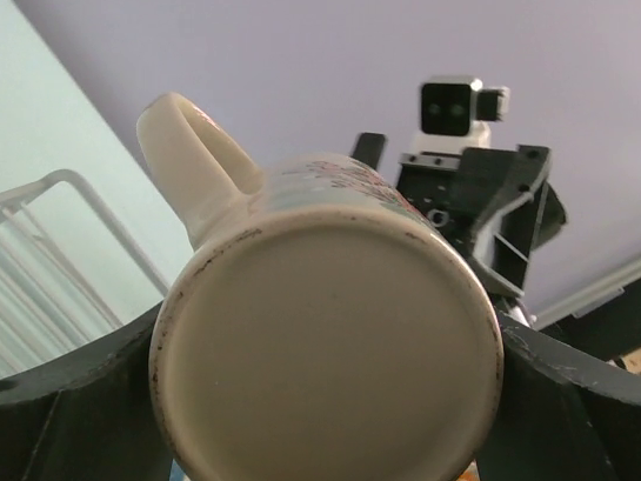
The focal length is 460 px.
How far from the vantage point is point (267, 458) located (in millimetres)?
98

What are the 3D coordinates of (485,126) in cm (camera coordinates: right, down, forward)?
(12.7, -8.8, 35.1)

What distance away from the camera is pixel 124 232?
1.409 feet

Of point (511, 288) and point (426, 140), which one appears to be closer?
point (511, 288)

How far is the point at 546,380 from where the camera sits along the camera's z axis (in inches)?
3.17

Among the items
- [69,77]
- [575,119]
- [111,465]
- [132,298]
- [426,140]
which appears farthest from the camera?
[575,119]

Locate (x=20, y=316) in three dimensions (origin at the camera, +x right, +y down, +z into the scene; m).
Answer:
(-0.258, 0.066, 0.398)

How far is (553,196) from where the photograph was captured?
0.36 metres

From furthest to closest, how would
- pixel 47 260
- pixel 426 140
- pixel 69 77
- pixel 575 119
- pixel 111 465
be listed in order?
pixel 575 119
pixel 69 77
pixel 47 260
pixel 426 140
pixel 111 465

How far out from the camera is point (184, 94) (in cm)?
76.8

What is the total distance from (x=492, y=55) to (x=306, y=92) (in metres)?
0.31

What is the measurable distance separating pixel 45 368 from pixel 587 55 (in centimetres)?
89.5

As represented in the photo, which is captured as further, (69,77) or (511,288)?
(69,77)

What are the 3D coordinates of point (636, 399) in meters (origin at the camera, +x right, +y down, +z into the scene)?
(0.043, 0.021, 0.060)

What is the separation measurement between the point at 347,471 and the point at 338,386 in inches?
0.81

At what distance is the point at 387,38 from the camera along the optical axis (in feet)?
2.44

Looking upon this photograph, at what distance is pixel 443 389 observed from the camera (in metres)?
0.10

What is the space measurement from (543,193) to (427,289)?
26.2cm

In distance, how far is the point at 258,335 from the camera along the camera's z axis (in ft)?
0.31

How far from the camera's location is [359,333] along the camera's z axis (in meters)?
0.09

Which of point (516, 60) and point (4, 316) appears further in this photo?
point (516, 60)

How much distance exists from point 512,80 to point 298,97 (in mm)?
362

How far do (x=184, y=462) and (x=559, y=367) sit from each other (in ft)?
0.25
